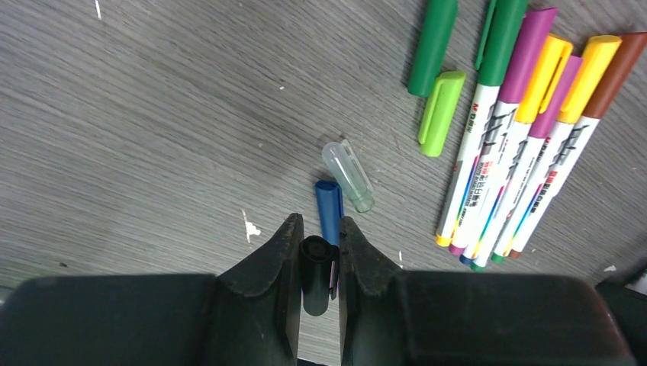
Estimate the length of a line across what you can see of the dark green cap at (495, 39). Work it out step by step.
Physical span ≈ 1.4 cm
Edges: (482, 36), (513, 45)
Span in pixels = √((513 - 482)² + (45 - 36)²) = 32 px
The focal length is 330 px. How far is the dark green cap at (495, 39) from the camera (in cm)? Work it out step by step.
Distance from the camera = focal length · physical span / span in pixels = 330 · 1.4 / 32 = 14.4 cm
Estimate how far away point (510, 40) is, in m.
0.142
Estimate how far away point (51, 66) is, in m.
0.133
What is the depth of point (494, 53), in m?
0.146
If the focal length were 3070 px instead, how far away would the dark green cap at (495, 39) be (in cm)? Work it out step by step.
Distance from the camera = focal length · physical span / span in pixels = 3070 · 1.4 / 32 = 134.3 cm
